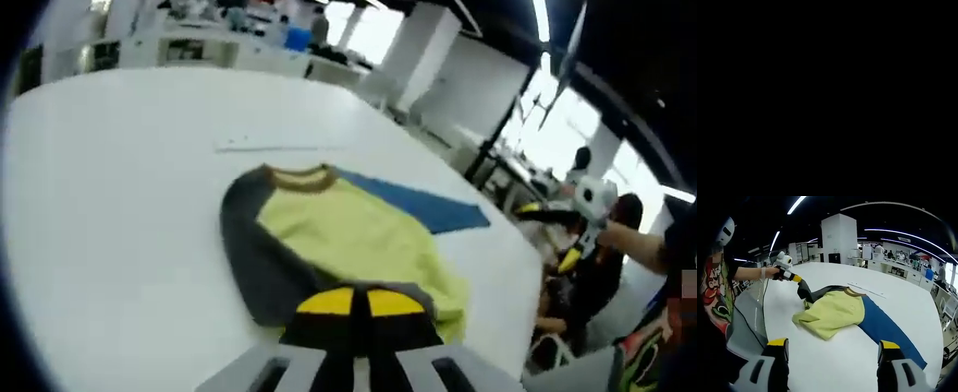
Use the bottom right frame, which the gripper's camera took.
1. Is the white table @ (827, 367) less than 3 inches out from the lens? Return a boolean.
False
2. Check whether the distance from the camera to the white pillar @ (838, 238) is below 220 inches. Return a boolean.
True
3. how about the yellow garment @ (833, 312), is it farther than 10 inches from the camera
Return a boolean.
True
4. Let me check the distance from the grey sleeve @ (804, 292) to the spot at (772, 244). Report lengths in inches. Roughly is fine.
231
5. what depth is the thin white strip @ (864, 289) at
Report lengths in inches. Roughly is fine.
21
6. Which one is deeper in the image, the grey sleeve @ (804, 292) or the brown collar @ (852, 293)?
brown collar
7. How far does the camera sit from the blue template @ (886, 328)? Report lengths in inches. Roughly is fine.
10
